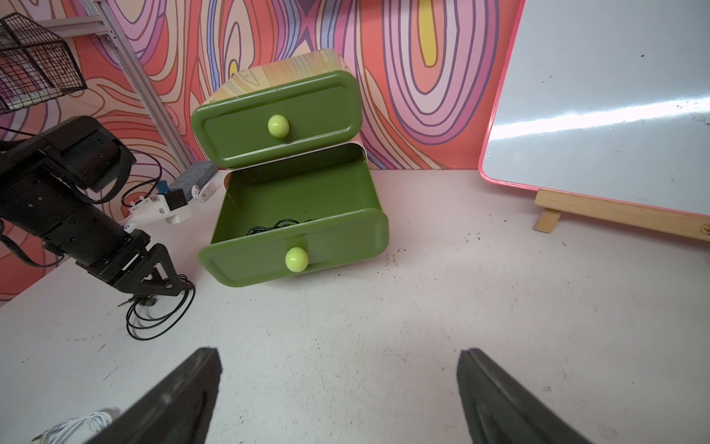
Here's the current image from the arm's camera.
1. The gripper should point straight at the green top drawer seen at 316,102. How far must it move in each in-plane direction in millimetres? No need to be exact. Write numbers in words.
Left thirty-four millimetres / up seventy-three millimetres.
2. How far does the hand have to reach forward to get level with the green top drawer seen at 316,102 in millimetres? No need to be exact. Write numbers in words.
Two hundred sixty-three millimetres.
